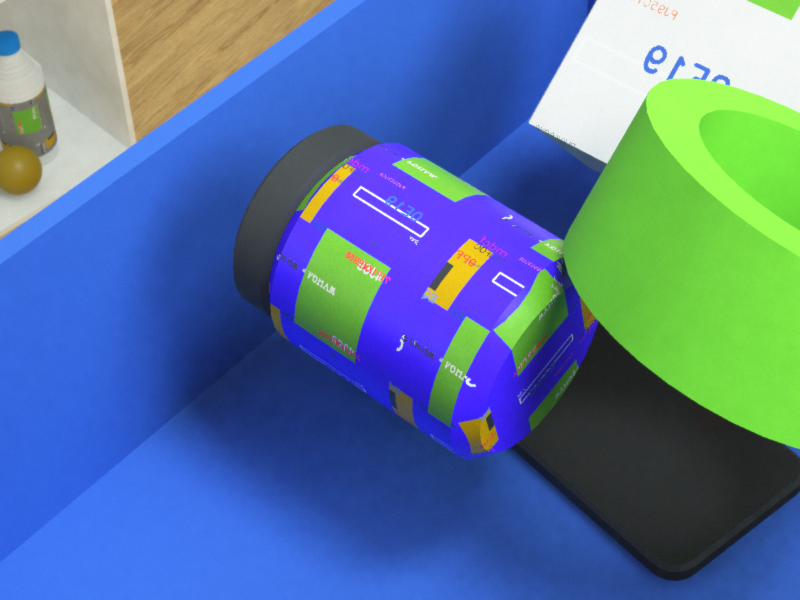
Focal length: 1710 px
Which object, point (231, 361) or the jar at (414, 288), has more distance to the camera?
point (231, 361)
Which is closer: point (316, 519), point (426, 312)?
point (426, 312)
Point (595, 365) or point (460, 206): which one is farther away from the camera?
point (595, 365)
